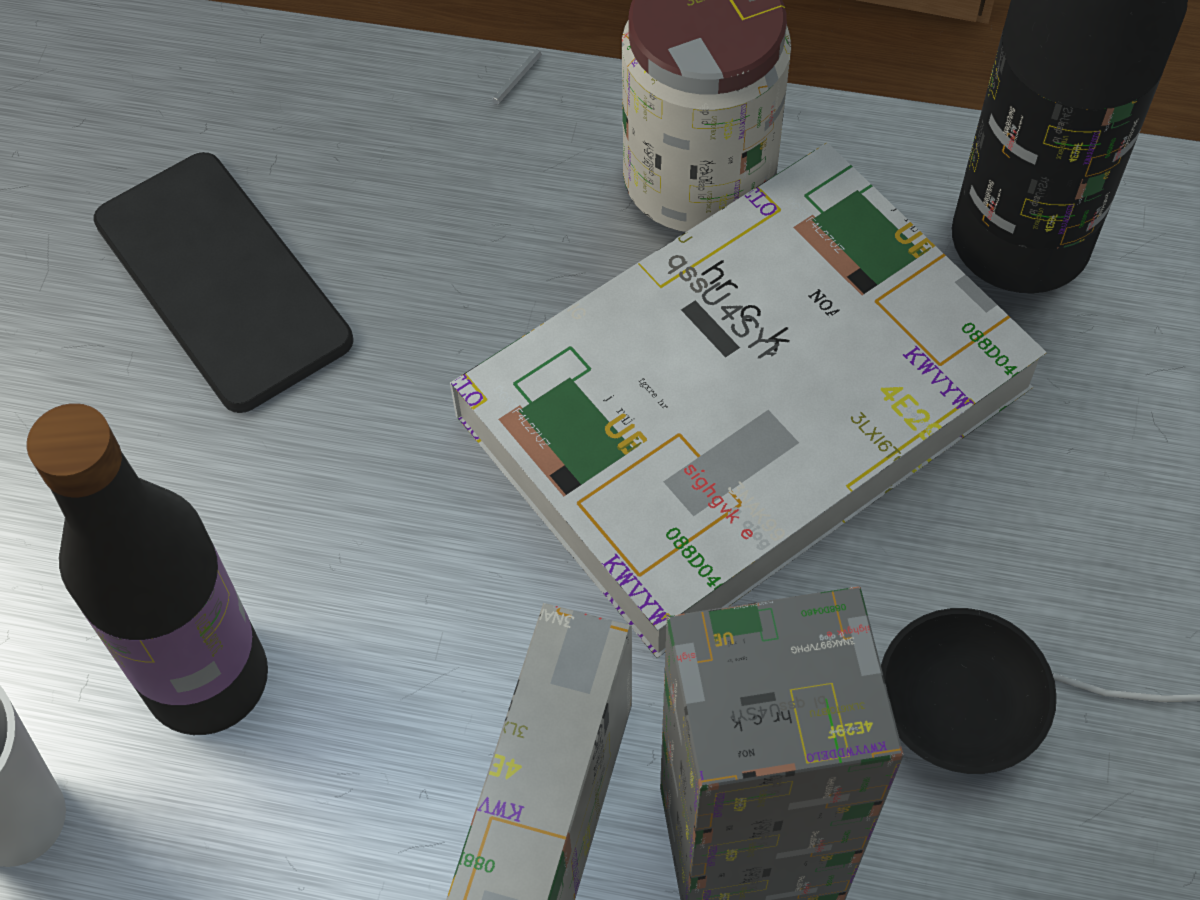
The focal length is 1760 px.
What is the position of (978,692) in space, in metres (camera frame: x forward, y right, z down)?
(0.823, 0.177, 0.113)

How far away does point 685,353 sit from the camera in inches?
34.65

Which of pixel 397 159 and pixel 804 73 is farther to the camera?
pixel 804 73

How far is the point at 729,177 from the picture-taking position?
911mm

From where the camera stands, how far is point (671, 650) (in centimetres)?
63.5

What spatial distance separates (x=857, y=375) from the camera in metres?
0.872

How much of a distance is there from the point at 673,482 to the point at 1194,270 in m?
0.318

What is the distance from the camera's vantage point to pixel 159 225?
95.7cm

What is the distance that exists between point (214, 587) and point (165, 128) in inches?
14.47

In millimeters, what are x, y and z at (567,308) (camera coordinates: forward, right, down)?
(895, -17, -72)

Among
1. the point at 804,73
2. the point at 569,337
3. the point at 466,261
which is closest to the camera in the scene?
the point at 569,337

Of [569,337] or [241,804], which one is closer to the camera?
[241,804]

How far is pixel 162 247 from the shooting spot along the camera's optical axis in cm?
94.9

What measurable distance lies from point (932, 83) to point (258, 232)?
1.158m

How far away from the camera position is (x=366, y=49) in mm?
1025

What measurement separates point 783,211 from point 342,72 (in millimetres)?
279

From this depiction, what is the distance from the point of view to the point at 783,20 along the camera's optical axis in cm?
86.1
